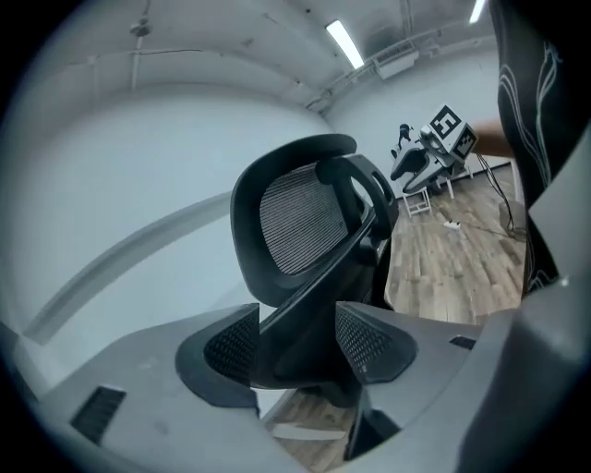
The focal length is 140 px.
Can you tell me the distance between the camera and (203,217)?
985 mm

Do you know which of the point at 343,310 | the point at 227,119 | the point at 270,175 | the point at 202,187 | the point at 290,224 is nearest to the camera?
the point at 343,310

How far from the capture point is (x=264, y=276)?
168 mm

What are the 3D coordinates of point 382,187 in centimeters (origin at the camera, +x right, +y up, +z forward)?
(12.1, 6.9, 17.4)

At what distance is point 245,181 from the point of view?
14.0 cm

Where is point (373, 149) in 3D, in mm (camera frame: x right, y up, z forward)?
(1837, 2100, 2808)

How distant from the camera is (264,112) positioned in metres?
1.566

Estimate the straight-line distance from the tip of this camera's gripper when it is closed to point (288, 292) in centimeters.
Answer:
6.4

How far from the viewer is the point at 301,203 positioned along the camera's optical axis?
0.181m

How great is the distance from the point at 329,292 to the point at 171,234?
45.39 inches

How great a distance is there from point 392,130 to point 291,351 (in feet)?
13.097

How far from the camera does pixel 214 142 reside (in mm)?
1052

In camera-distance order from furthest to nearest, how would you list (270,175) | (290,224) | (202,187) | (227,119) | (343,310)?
(227,119)
(202,187)
(290,224)
(270,175)
(343,310)

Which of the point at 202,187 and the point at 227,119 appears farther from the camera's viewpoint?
the point at 227,119

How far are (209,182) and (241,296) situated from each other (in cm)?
98.2

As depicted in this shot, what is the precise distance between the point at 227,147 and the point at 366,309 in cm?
157.2

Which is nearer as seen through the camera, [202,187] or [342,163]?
[342,163]

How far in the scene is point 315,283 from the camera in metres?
0.143

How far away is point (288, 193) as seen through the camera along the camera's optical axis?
6.79 inches

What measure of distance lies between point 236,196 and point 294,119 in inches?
106.80

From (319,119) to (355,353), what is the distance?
12.900ft

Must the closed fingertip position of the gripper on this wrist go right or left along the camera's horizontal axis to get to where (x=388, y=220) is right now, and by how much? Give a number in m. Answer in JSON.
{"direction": "right", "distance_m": 0.106}

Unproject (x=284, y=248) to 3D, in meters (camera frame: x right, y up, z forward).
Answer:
(-0.016, -0.015, 0.175)

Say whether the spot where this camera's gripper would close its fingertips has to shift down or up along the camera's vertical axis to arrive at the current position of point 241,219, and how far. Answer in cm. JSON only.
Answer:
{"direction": "up", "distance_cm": 7.3}

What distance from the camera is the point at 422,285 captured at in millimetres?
937

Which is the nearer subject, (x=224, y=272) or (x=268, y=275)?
(x=268, y=275)

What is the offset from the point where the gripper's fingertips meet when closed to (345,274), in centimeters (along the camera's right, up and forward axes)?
(5.3, 0.4, 5.7)
